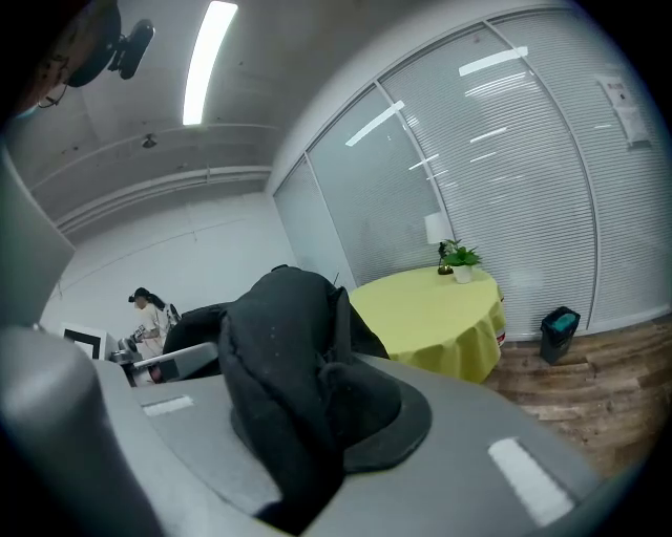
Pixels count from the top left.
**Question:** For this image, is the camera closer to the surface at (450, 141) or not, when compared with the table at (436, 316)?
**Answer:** no

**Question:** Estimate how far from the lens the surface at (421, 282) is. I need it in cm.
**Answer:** approximately 94.7 centimeters

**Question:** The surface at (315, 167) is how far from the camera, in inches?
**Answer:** approximately 66.7 inches

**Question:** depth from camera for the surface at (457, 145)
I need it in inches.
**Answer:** approximately 30.2 inches

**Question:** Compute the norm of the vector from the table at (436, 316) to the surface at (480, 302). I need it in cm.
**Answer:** approximately 18.5 centimeters

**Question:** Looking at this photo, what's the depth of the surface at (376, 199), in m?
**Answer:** approximately 1.348 meters

